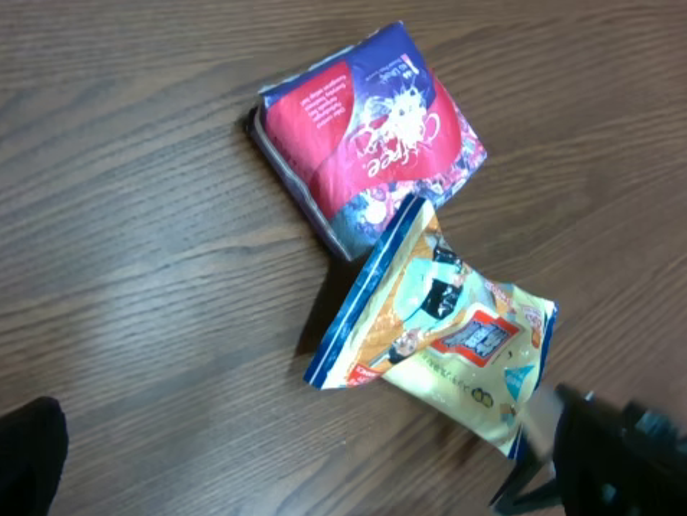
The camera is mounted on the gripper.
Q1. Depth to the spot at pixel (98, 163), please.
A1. approximately 0.277 m

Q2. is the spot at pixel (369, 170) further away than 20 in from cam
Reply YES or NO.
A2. NO

